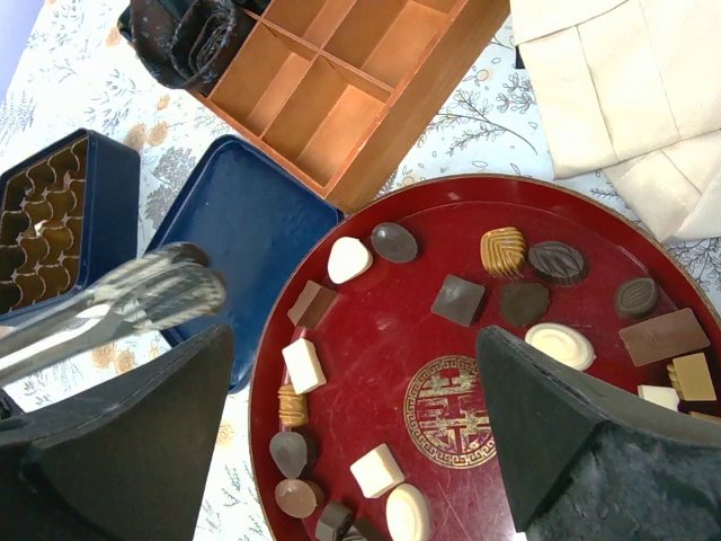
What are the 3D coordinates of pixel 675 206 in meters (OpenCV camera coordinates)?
(0.176, -0.035, 0.271)

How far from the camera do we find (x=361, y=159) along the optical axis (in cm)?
34.4

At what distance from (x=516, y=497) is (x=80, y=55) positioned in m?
0.77

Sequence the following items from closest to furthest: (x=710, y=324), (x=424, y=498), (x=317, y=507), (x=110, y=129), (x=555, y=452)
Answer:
(x=555, y=452) → (x=710, y=324) → (x=424, y=498) → (x=317, y=507) → (x=110, y=129)

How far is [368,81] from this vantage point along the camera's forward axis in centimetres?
34.8

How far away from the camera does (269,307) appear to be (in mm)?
404

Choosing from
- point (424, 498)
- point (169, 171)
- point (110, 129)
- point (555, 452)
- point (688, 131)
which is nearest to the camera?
point (555, 452)

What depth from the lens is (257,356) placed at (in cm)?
36.7

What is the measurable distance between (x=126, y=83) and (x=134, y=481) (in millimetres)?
618

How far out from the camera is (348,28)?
0.38 meters

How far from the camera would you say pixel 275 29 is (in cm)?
40.5

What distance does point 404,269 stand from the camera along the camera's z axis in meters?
0.35

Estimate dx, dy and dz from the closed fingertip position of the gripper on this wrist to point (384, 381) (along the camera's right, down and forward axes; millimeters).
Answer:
(19, 57, 188)

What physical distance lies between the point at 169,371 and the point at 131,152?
500 millimetres

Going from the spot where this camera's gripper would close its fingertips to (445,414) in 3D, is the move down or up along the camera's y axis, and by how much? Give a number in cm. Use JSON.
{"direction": "down", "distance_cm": 7.2}

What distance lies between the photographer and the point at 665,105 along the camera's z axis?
266 mm

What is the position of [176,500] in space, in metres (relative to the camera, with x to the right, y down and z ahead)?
(-0.040, 0.049, 0.103)

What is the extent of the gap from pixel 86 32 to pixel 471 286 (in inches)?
26.30

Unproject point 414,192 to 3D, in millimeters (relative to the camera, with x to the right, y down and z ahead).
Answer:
(37, -54, 338)

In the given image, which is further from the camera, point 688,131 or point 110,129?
point 110,129

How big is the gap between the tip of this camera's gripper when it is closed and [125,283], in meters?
0.17

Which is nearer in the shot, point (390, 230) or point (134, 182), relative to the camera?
point (390, 230)

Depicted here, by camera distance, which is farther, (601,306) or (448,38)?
(448,38)

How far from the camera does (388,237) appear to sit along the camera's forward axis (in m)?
0.34

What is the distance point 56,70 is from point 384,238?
2.045 feet

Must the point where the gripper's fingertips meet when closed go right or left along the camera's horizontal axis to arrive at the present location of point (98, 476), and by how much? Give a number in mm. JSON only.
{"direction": "left", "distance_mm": 38}

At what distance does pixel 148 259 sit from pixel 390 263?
0.538 feet
